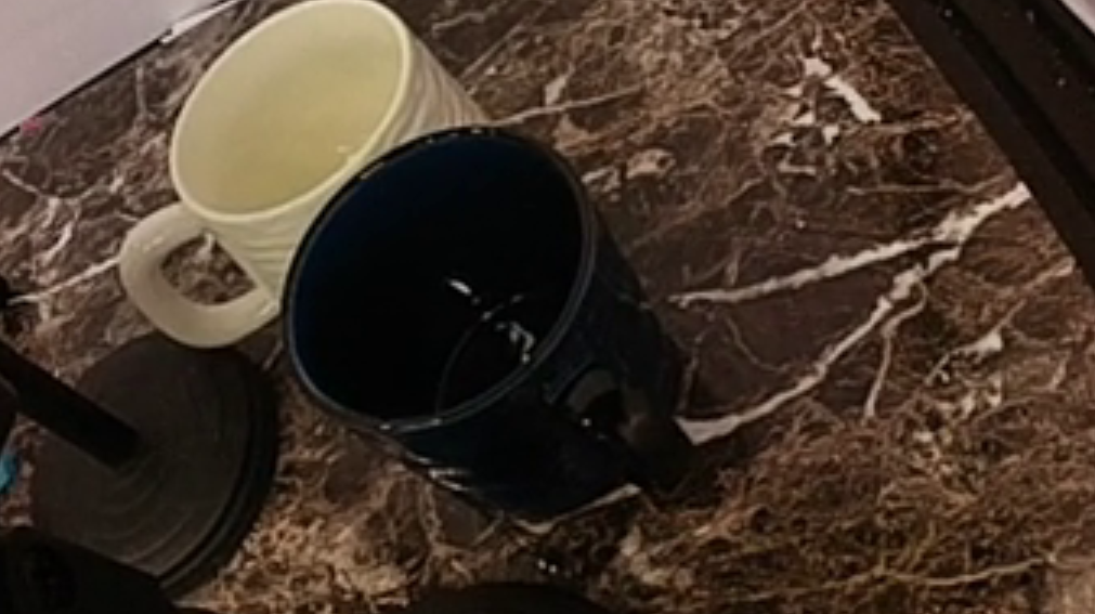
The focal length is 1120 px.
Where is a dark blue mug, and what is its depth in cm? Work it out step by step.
Position in the image: (469, 319)
Edges: (376, 160), (567, 511)
Size in pixels = √((567 - 376)² + (511 - 160)²) = 400 px
Real size ≈ 11.4 cm
Distance from the camera = focal length × real size / size in pixels = 1120 × 11.4 / 400 = 31.9 cm
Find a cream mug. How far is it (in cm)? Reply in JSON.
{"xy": [333, 82], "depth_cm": 38.0}
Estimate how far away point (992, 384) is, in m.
0.286
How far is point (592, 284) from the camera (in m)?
0.262
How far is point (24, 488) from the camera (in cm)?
42.1
